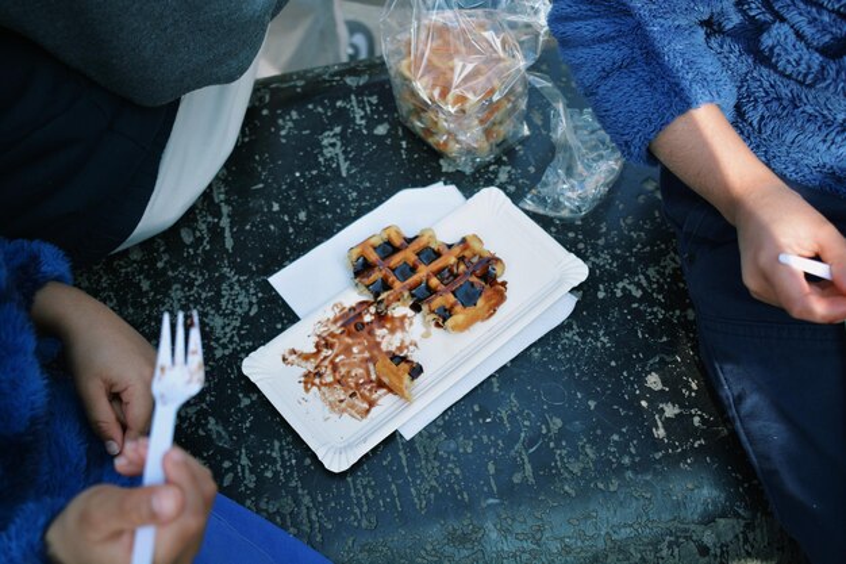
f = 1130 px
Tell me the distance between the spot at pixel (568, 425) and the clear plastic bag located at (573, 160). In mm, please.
About 206 mm apart.

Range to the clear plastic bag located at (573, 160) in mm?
Roughly 831 mm from the viewpoint.

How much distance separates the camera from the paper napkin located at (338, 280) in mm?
783 mm, roughly.

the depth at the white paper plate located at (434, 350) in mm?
Estimated at 740 mm.

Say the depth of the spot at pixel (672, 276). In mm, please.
Looks like 796 mm.

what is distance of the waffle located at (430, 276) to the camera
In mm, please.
It's about 757 mm away.

